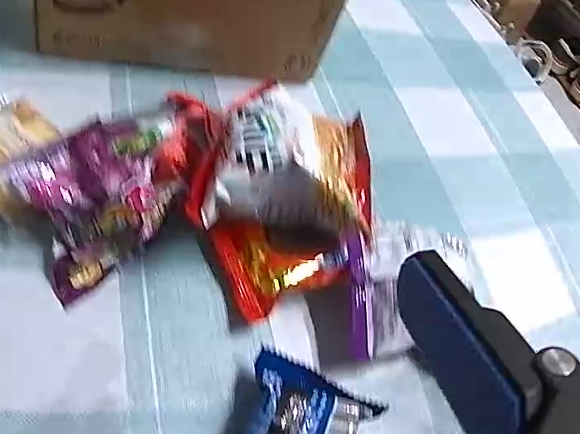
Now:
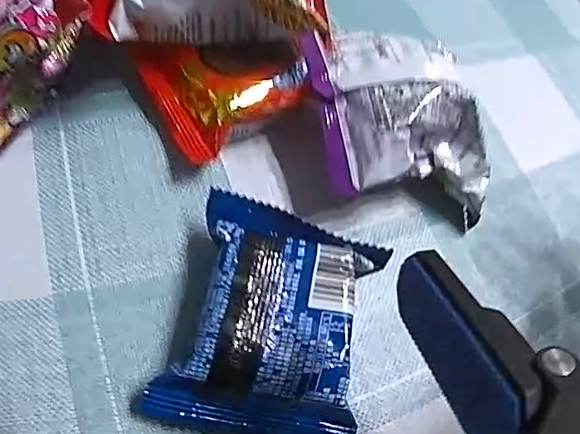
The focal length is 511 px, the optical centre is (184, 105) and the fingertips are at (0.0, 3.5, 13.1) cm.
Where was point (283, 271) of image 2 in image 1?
[307, 415]
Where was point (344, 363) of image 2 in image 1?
out of view
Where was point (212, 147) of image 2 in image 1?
[264, 310]
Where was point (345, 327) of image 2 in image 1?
out of view
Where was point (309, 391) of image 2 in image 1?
out of view
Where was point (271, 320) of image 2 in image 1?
out of view
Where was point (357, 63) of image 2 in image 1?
[387, 254]
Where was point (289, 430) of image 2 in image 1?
out of view
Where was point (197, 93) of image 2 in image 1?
[258, 264]
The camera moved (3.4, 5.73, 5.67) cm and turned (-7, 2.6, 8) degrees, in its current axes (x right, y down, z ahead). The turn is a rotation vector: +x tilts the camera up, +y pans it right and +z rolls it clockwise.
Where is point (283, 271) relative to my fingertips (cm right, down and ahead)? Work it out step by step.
In image 1: (307, 415)
Lens distortion: too large to triangulate
Depth by eye ≈ 17.4 cm
Right of the camera ≈ 3.6 cm
Down from the camera ≈ 6.0 cm
Offset = (right, down, depth) - fingertips = (3.6, 6.0, 17.4) - (0.0, 3.5, 13.1) = (3.6, 2.5, 4.3) cm
Between the fingers? no
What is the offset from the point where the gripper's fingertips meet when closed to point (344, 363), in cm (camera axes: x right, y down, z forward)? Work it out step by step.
In image 1: out of view, so can't triangulate
Depth by eye ≈ 15.6 cm
Right of the camera ≈ 5.6 cm
Down from the camera ≈ 9.1 cm
Offset = (right, down, depth) - fingertips = (5.6, 9.1, 15.6) - (0.0, 3.5, 13.1) = (5.6, 5.6, 2.5) cm
Between the fingers? no
